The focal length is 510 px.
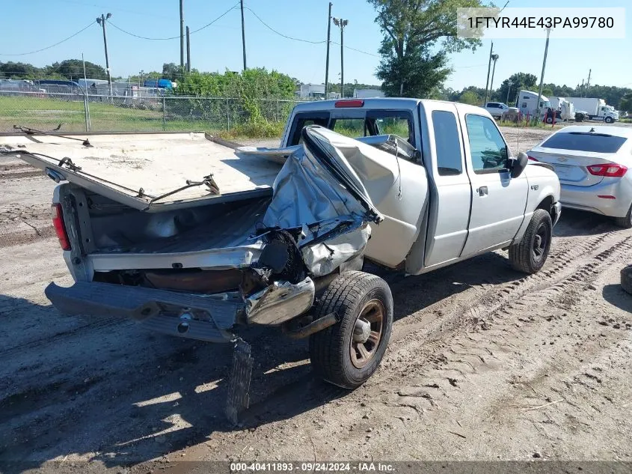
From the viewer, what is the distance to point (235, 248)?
10.5ft

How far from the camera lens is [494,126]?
5.61 metres

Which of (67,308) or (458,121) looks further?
(458,121)

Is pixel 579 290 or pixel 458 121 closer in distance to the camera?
pixel 458 121

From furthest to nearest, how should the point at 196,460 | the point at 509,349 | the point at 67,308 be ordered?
the point at 509,349
the point at 67,308
the point at 196,460

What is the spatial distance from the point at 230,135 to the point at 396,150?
19.7 metres

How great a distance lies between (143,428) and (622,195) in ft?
28.7

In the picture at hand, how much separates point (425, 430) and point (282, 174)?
2.05 meters

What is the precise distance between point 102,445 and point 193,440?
0.54 m

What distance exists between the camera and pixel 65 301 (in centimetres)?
351

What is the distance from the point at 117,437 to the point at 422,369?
231 centimetres

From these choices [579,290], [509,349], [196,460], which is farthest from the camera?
[579,290]

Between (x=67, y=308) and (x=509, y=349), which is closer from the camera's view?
(x=67, y=308)

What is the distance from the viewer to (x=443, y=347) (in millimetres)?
4523

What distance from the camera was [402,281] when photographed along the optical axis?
6.04 m

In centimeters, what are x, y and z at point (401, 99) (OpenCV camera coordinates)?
(79, -127, 473)

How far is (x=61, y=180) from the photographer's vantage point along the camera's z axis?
10.9ft

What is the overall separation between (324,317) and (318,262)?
37 centimetres

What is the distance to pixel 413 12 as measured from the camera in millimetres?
36750

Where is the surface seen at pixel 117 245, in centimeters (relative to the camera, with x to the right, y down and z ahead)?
(-156, 6, 401)

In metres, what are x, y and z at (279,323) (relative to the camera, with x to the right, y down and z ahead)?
(-0.24, 0.56, 3.29)

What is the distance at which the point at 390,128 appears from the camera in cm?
492

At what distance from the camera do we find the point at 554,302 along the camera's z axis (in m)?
5.62
